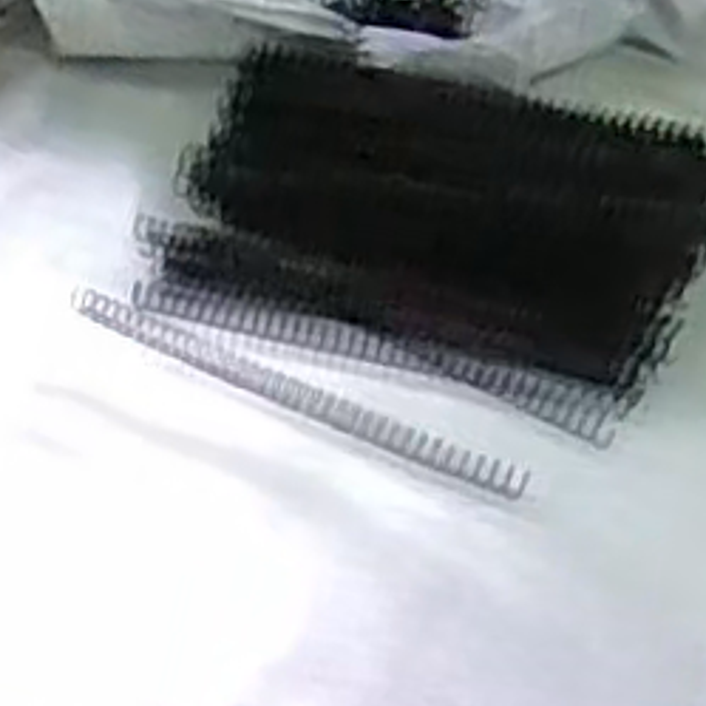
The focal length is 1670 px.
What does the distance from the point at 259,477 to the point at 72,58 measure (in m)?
0.346

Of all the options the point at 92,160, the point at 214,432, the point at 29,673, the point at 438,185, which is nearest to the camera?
the point at 29,673

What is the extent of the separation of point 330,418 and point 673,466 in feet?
0.447

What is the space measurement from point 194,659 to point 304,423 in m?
0.126

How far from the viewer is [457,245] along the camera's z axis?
728 millimetres

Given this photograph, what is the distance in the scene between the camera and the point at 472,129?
0.762 m

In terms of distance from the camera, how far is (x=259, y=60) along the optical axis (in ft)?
2.653

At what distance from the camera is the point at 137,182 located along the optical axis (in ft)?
2.583

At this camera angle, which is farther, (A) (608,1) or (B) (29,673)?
(A) (608,1)

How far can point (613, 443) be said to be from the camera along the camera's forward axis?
2.149ft

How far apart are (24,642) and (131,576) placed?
0.044 metres

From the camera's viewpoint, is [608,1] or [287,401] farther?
[608,1]

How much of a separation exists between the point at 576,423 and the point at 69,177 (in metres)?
0.300

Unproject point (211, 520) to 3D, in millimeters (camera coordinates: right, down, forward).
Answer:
(-52, 62, 621)

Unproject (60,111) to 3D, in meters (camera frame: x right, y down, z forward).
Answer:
(-0.153, -0.127, 0.878)

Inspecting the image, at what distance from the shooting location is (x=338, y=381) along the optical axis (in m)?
0.685

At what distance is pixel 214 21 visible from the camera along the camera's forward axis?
79.9cm

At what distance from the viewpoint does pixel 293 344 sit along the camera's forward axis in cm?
70.9

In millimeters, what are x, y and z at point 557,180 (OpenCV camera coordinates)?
(89, -76, 725)

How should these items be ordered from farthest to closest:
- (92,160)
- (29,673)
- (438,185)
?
1. (92,160)
2. (438,185)
3. (29,673)

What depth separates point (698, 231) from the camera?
722 mm

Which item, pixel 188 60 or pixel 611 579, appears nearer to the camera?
pixel 611 579

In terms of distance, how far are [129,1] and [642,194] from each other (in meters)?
0.259
